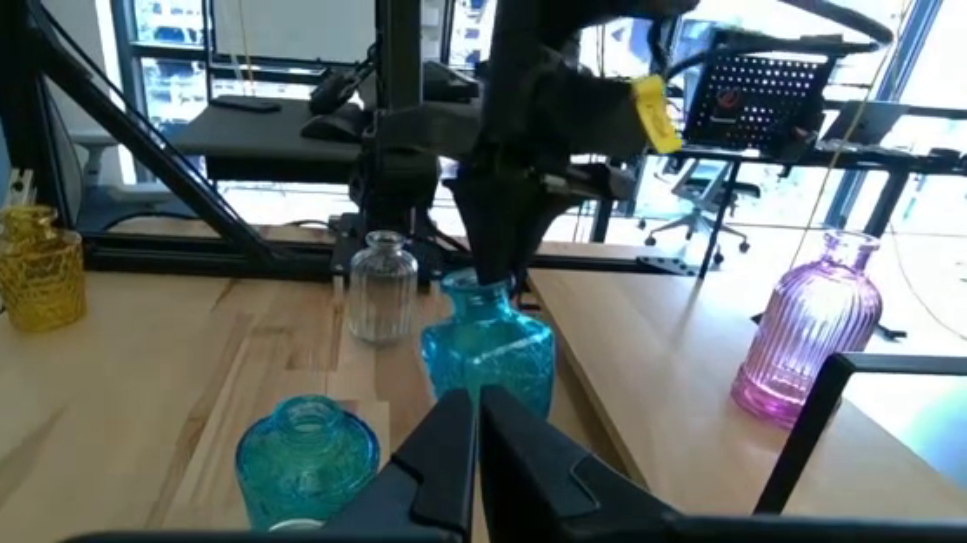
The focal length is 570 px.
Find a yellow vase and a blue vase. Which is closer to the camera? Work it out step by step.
Yellow vase: pixel (33, 253), depth: about 47.8 cm
Blue vase: pixel (489, 347), depth: about 34.2 cm
Compare the depths: 34.2 < 47.8
Closer: blue vase
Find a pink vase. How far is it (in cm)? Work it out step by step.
Pixel: (821, 315)
Opposite edges: (775, 421), (858, 233)
Size in the image = sqrt((858 - 775)^2 + (421 - 233)^2) = 206 px
Physical size: about 13.2 cm
Depth = focal length * physical size / size in the image = 570 * 13.2 / 206 = 36.5 cm
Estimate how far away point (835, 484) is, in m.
0.337
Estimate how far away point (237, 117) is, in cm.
119.1
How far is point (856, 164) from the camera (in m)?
2.378
